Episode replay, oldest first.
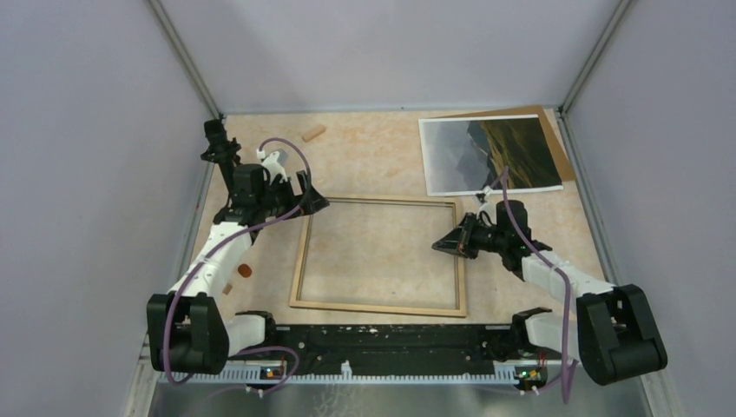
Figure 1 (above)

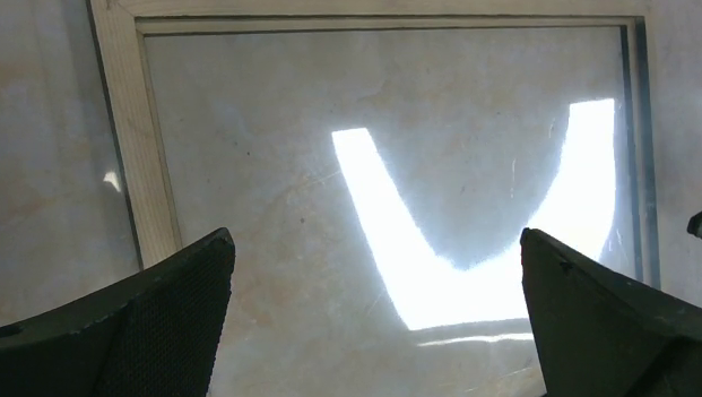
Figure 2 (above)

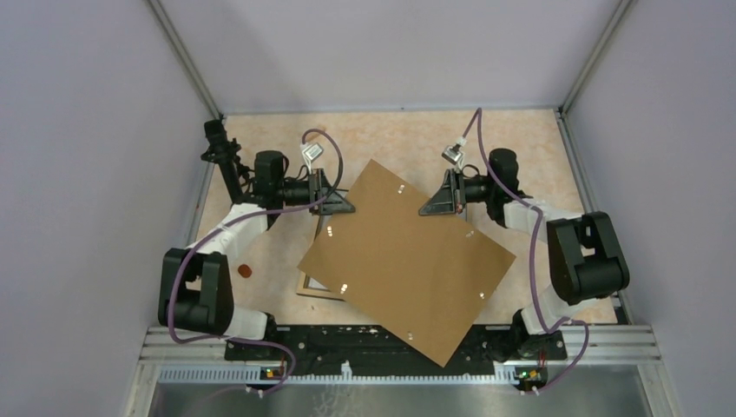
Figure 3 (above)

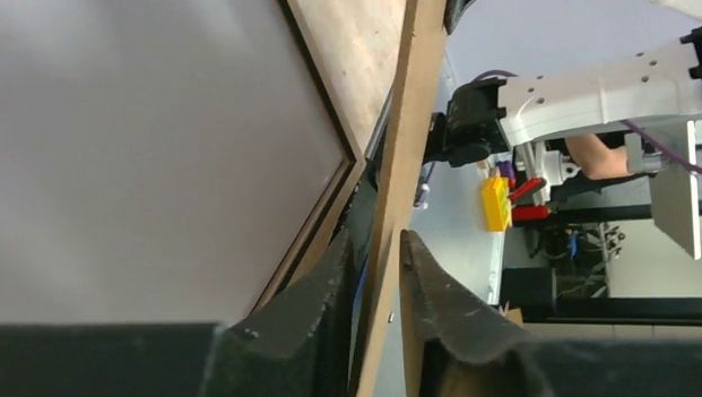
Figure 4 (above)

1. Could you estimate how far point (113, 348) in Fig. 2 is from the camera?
8.4 cm
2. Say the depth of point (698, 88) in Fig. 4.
43.0 cm
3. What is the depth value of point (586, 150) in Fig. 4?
140.1 cm
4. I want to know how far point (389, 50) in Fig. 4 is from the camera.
65.7 cm
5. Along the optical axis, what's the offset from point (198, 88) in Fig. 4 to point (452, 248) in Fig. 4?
45.9 cm
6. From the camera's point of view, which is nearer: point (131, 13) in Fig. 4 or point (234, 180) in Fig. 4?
point (131, 13) in Fig. 4
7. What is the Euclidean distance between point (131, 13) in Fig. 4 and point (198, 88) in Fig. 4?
6.5 cm
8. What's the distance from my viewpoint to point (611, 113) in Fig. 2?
41.9 cm
